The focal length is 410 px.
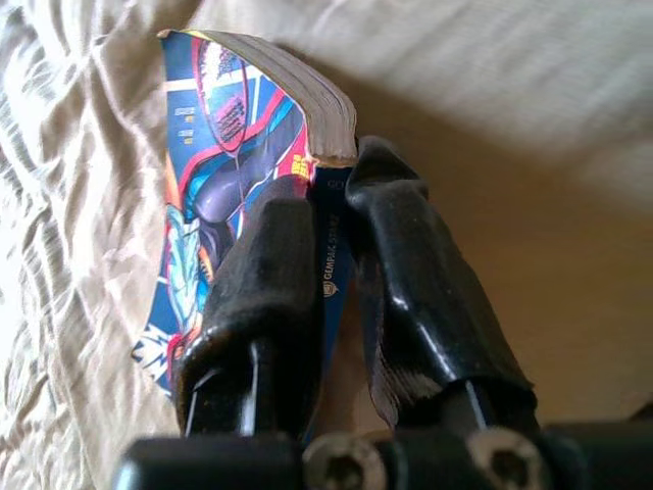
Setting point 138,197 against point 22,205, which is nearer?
point 138,197

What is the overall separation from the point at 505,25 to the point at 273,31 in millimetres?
95

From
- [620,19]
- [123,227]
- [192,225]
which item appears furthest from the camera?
[123,227]

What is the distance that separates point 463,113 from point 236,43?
101 millimetres

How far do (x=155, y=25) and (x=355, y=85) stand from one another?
0.151 metres

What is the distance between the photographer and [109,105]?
259 mm

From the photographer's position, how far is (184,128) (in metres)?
0.223

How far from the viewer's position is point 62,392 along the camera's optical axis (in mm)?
340

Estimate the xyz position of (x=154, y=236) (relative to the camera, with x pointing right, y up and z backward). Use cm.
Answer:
(-10.2, 0.3, -24.7)

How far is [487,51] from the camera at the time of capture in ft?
0.404

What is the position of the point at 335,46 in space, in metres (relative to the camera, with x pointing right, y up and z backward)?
(0.005, 0.074, -0.155)

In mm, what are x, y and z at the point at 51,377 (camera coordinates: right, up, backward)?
(-234, -118, -352)

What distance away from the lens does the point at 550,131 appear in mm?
115

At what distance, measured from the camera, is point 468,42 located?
4.97 inches

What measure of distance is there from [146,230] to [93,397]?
0.496 feet

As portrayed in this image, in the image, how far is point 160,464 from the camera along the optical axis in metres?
0.050

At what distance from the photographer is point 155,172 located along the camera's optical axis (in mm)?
242

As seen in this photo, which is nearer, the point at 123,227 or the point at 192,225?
the point at 192,225

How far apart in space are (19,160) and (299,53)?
1.098 ft

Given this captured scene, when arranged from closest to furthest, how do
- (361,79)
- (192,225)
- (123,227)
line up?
(361,79) < (192,225) < (123,227)

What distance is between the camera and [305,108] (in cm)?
12.2

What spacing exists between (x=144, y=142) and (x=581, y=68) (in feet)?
0.738

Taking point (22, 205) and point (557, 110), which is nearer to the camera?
point (557, 110)
